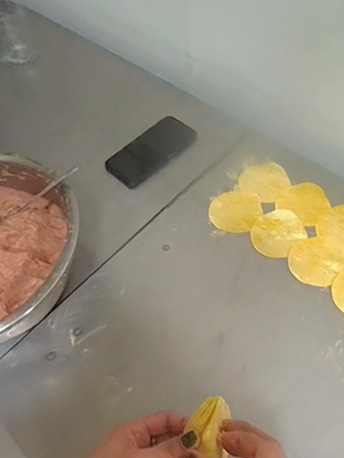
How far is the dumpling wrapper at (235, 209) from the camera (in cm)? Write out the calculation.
Edge pixels: (207, 213), (262, 213)
Real span ≈ 8.8 cm
Span in the image = 262 - 207 = 55 px
Focal length ≈ 400 px
Depth = focal length · real span / span in the image = 400 · 8.8 / 55 = 64.0 cm
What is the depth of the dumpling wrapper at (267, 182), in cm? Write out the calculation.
Edge pixels: (237, 182), (290, 182)
Real span ≈ 8.8 cm
Span in the image = 290 - 237 = 53 px
Depth = focal length · real span / span in the image = 400 · 8.8 / 53 = 66.4 cm
